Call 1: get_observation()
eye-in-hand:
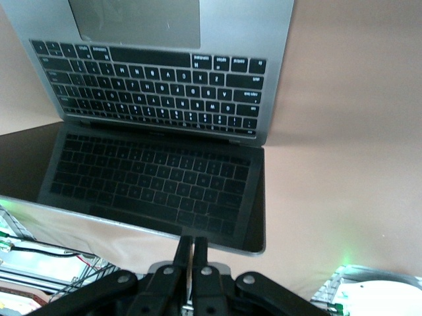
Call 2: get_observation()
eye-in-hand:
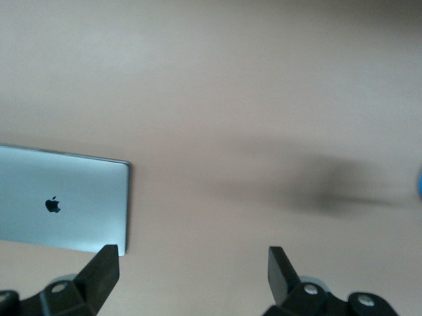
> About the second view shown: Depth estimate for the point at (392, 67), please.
447 millimetres.
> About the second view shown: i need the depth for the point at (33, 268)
559 millimetres.
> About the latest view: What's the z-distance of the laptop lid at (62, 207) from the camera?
514 millimetres.
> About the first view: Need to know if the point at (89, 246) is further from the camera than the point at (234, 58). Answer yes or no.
Yes.
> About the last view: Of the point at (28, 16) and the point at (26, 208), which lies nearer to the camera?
The point at (28, 16).
